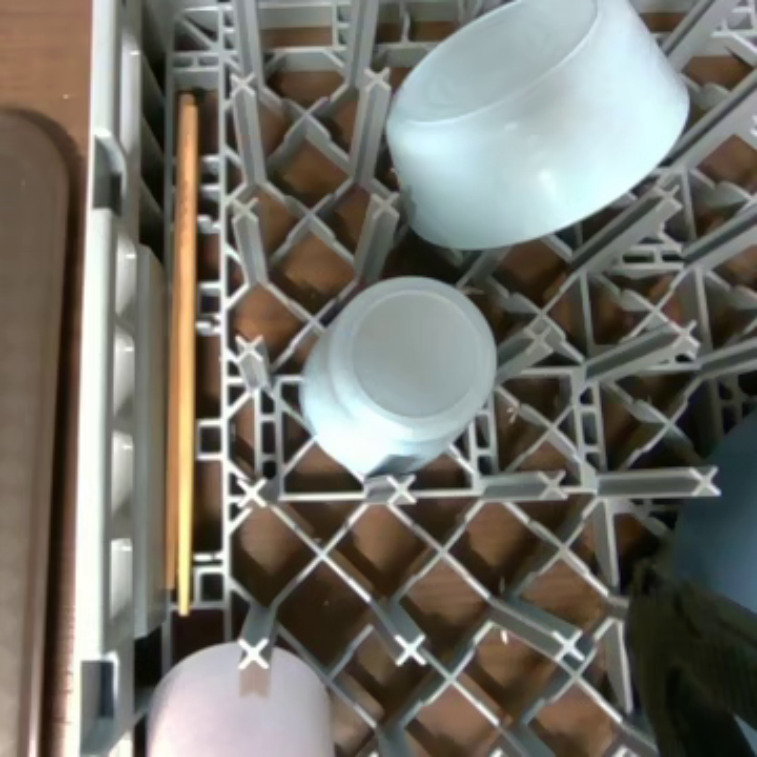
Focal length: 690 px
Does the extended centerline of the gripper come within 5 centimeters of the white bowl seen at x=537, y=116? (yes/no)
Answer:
No
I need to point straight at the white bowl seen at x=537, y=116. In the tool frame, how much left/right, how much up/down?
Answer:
Right 8.8 centimeters, up 5.5 centimeters
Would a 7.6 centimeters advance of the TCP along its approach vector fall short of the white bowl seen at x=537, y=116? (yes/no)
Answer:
Yes
